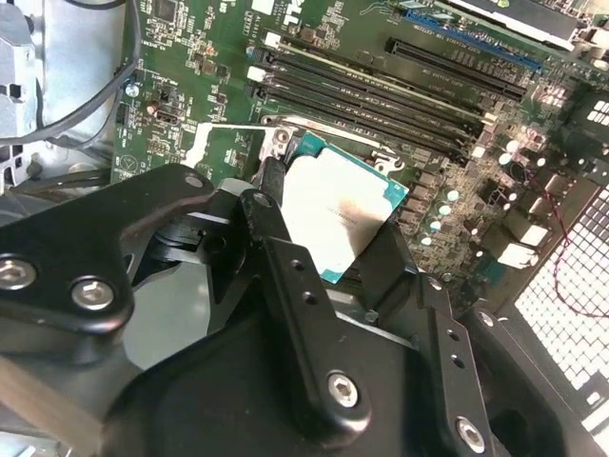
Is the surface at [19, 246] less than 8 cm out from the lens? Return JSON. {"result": true}
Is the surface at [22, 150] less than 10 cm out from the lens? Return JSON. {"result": false}
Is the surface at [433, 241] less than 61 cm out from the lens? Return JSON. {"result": true}
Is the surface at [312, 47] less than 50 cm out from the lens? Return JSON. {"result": true}
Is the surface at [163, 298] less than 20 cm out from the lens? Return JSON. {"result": false}
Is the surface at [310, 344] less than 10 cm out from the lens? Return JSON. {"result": true}
